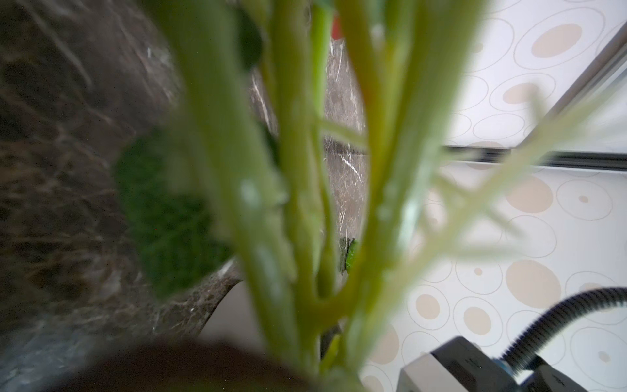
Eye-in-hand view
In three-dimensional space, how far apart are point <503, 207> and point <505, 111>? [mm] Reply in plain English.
I'd say 248 mm.

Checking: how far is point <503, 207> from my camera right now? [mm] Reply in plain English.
I'd estimate 610 mm.

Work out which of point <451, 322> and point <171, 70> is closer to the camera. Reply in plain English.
It's point <171, 70>.

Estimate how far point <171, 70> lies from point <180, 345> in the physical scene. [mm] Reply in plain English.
They're about 127 mm apart.

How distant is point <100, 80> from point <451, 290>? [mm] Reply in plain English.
Straight line: 727 mm.

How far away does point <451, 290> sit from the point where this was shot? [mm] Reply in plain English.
About 579 mm.

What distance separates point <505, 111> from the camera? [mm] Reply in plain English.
Roughly 524 mm from the viewpoint.

